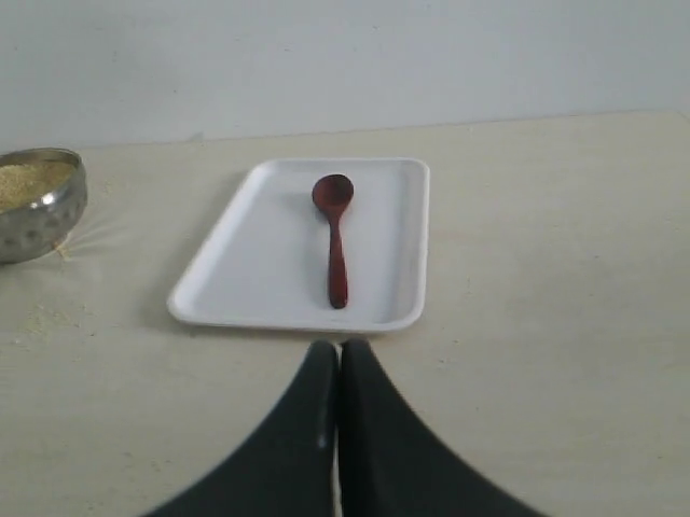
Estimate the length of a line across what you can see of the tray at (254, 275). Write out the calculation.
Real size: about 19.8 cm
Edge pixels: (206, 239), (427, 247)
Size in the image = sqrt((427 - 206)^2 + (247 - 239)^2) = 221 px
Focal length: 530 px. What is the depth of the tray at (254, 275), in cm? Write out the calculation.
Distance = focal length * real size / size in the image = 530 * 19.8 / 221 = 47.5 cm
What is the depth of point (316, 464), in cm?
7.1
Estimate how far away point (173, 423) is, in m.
0.327
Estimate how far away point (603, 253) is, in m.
0.437
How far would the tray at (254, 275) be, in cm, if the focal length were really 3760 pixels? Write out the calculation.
Distance = focal length * real size / size in the image = 3760 * 19.8 / 221 = 336.9 cm
